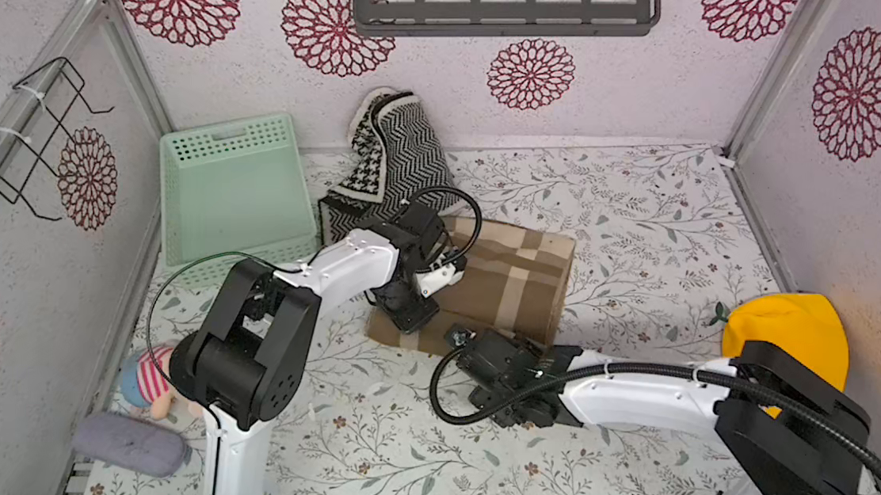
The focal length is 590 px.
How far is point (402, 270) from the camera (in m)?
0.746
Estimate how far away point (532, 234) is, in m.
1.100
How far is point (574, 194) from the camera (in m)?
1.171
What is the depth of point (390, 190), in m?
1.112
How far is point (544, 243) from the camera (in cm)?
107.6
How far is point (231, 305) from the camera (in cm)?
55.0
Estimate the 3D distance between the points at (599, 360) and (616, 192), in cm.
62.9
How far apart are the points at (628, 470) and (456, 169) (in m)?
0.631
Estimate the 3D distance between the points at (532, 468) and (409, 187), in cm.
51.7
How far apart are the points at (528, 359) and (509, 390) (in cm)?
4.4
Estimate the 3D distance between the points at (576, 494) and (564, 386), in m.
0.302
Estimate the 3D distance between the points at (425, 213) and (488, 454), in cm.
36.2
